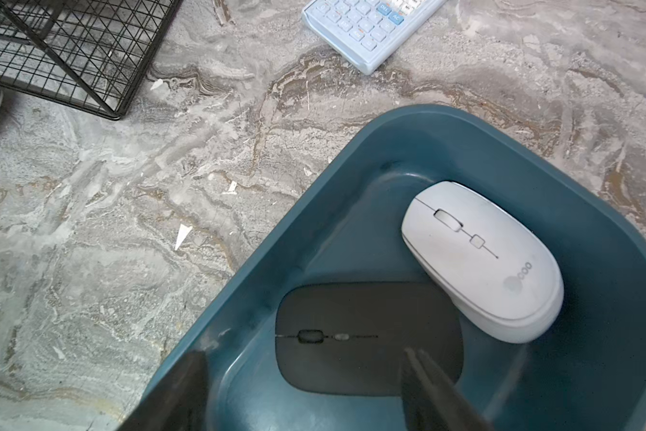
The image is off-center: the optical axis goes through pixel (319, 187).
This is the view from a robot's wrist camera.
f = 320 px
Question: How far and in which direction is the white mouse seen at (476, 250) from the gripper's fingertips? Give it as x, y, z in mm using camera axes x right, y down, z forward.
Answer: [101, -13, 97]

